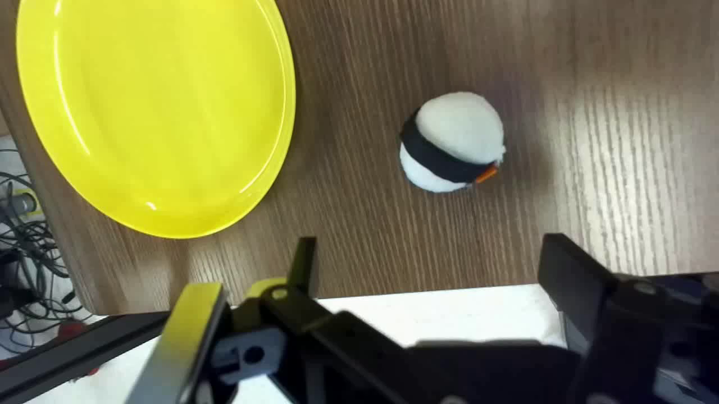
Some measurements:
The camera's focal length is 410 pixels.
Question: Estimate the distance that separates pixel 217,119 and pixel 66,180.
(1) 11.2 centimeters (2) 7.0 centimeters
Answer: (1) 11.2 centimeters

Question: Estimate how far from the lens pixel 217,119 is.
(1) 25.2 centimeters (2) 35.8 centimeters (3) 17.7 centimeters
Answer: (1) 25.2 centimeters

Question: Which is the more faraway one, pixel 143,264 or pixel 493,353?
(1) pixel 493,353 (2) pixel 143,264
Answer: (2) pixel 143,264

